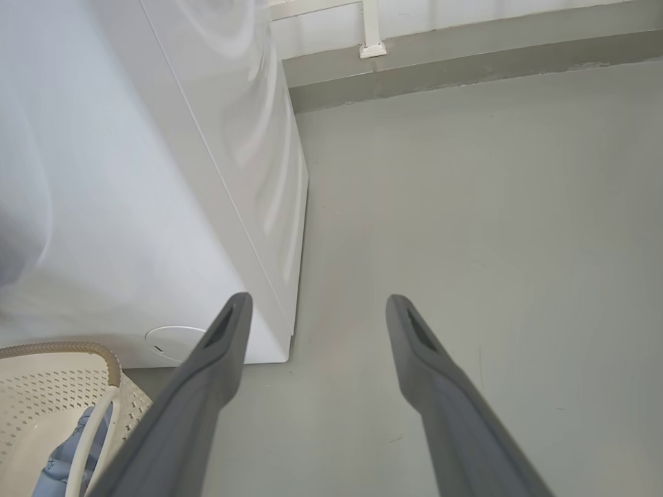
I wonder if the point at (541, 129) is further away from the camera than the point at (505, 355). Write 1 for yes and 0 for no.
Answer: 1
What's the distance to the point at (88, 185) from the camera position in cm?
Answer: Roughly 19.3 cm.
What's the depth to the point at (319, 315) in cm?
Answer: Around 42.0 cm.
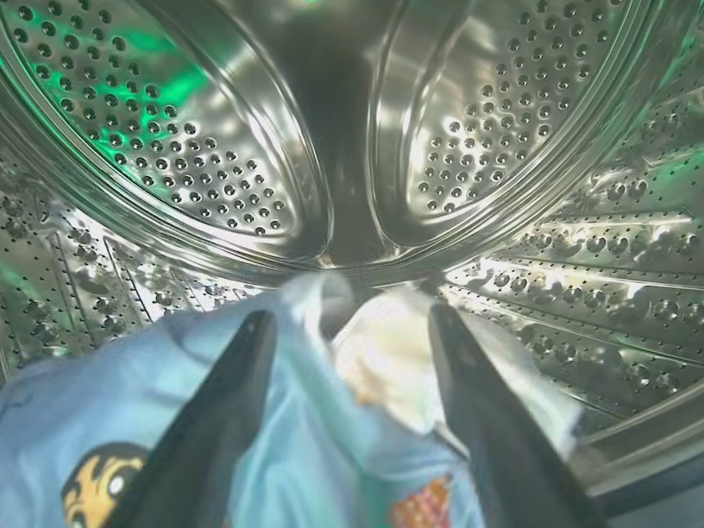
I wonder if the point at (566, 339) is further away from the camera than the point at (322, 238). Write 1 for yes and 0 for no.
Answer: 0
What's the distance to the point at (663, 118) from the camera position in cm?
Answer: Roughly 24.8 cm.
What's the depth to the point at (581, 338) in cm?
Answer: Around 25.8 cm.
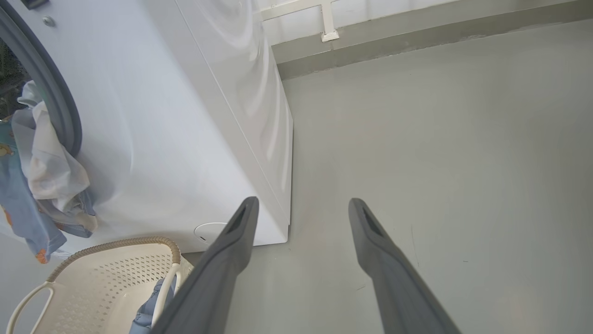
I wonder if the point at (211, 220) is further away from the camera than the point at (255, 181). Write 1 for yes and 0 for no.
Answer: 1
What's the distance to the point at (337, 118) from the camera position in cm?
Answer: Roughly 56.2 cm.
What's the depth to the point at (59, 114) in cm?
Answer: Around 21.7 cm.
